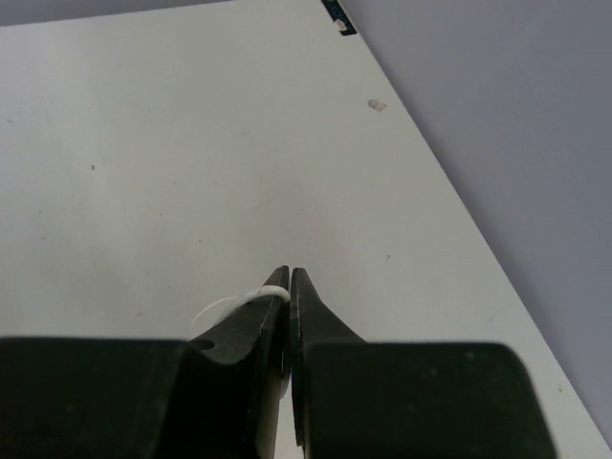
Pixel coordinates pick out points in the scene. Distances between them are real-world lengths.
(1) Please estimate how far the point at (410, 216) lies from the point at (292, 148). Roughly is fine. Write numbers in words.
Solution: Twenty-one centimetres
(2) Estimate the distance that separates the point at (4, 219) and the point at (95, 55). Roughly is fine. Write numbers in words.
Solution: Twenty-seven centimetres
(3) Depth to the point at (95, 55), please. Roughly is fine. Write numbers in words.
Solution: Fifty-four centimetres
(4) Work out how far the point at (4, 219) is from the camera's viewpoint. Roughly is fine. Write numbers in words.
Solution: Forty-three centimetres
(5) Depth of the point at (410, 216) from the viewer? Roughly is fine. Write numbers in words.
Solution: Fifty-six centimetres
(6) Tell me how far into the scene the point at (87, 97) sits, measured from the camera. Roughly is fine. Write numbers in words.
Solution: Fifty-one centimetres
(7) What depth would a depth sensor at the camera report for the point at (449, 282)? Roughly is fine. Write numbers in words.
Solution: Fifty-four centimetres
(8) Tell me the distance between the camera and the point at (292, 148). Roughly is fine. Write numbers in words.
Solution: Fifty-six centimetres
